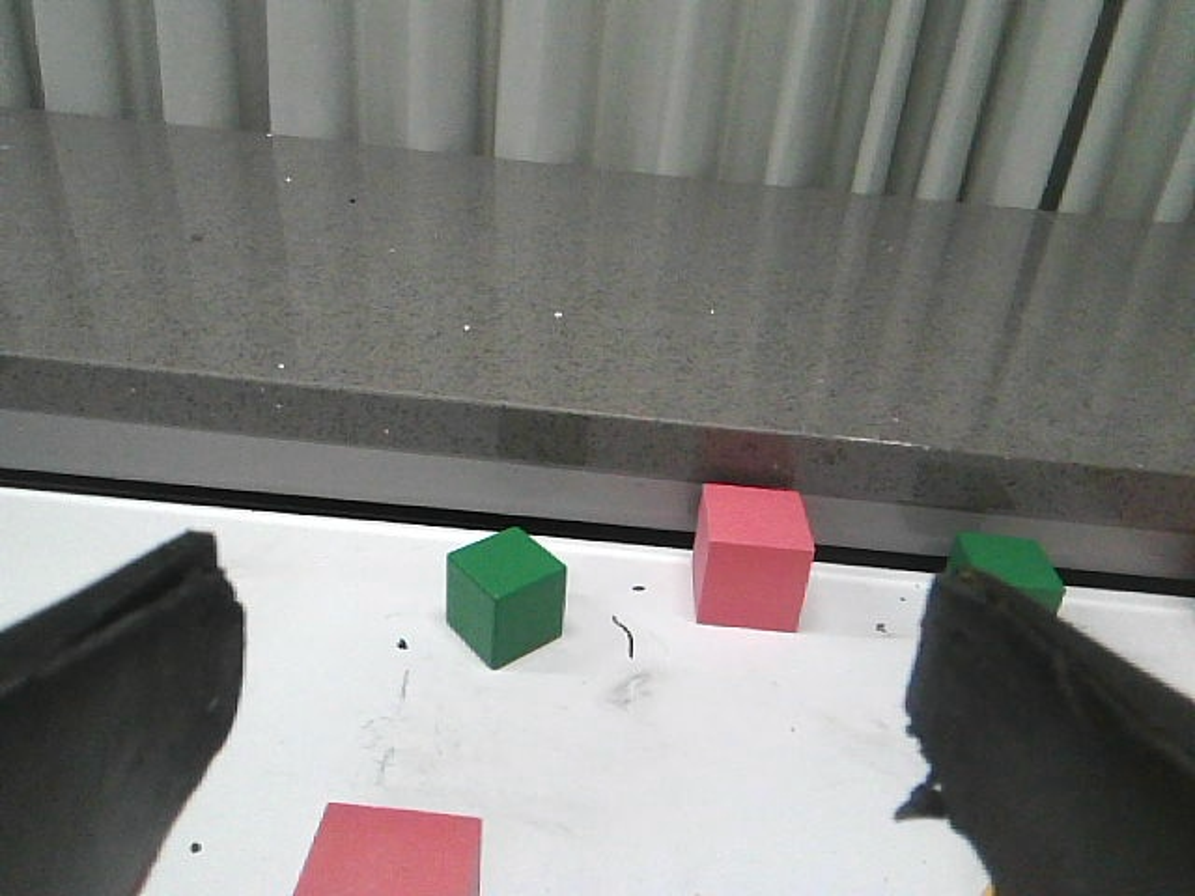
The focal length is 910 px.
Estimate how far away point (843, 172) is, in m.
1.13
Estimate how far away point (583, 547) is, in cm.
59.2
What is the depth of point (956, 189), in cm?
112.3
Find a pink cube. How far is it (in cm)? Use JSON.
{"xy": [753, 549], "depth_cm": 50.9}
